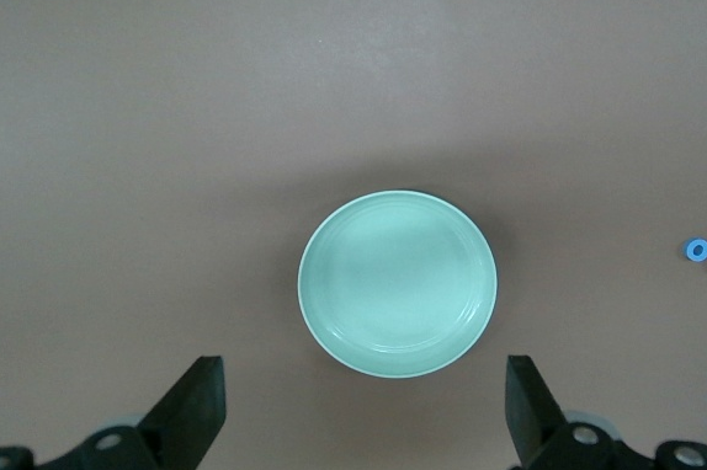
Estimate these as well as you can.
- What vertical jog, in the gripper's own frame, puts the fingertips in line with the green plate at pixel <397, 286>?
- 0.071 metres down
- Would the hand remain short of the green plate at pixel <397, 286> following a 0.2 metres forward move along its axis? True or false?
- True
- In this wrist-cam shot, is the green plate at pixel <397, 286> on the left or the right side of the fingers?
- Right
